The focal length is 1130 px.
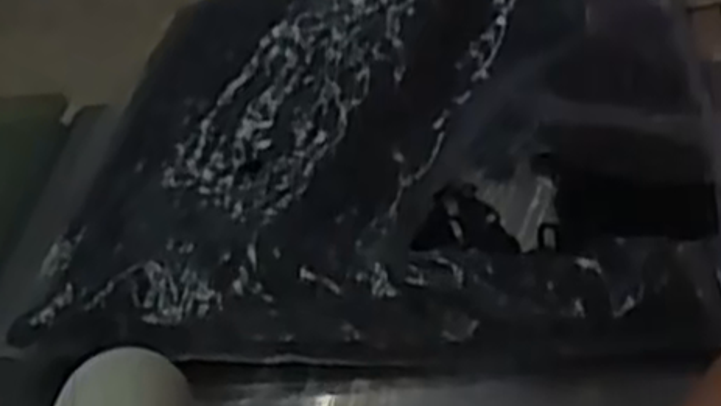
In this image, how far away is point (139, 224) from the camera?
0.465 metres

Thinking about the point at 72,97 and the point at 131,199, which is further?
the point at 72,97

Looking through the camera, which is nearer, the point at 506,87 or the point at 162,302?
the point at 162,302

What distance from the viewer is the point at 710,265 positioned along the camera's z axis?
1.388 feet

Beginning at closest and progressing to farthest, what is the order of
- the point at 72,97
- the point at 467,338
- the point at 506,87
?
the point at 467,338, the point at 506,87, the point at 72,97

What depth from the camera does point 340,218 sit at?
463mm

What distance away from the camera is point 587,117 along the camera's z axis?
45.3cm

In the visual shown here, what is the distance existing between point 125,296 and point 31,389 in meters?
0.052

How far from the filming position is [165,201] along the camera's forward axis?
0.472 meters

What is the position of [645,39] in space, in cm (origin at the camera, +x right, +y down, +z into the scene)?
(13.9, -8.0, 53.9)

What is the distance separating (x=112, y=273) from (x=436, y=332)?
0.130 m

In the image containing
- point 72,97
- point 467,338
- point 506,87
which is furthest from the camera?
point 72,97

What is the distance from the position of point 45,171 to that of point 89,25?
13.3cm

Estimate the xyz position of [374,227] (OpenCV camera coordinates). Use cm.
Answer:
(0.6, 1.0, 45.8)

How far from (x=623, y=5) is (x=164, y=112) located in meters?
0.234

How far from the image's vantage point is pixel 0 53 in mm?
682

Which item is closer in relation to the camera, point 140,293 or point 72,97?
point 140,293

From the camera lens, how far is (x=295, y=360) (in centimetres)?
44.8

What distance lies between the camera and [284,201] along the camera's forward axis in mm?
468

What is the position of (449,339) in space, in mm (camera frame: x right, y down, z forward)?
(34, 53, 438)

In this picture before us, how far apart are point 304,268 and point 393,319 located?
0.040 metres

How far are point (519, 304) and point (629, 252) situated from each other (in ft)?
0.152

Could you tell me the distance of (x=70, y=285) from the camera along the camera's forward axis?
1.469ft
